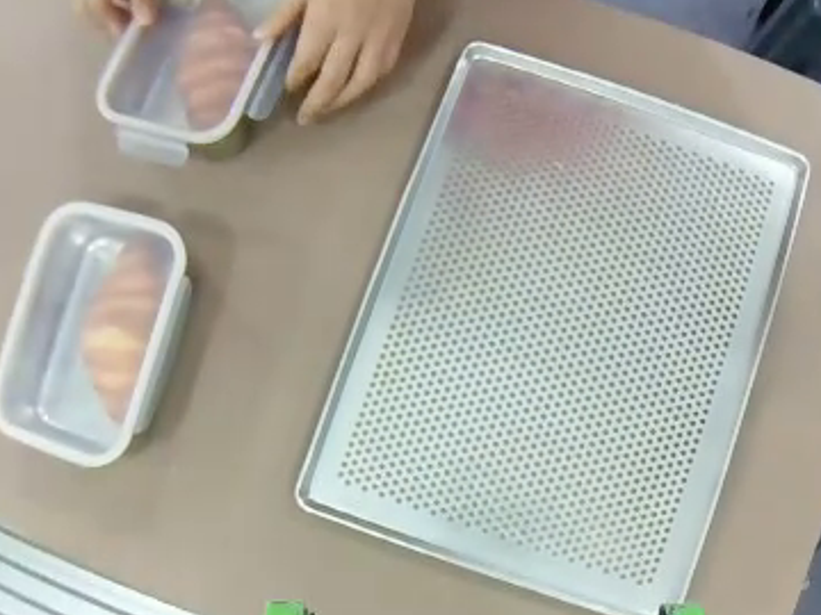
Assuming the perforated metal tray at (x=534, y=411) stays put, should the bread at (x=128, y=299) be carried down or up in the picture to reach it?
down
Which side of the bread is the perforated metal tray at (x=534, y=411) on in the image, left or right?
right
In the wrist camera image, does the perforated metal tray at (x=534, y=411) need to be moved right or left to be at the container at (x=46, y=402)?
left
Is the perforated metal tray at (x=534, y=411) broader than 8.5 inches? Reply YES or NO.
YES
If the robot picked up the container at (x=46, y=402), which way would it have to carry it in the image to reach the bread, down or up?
up
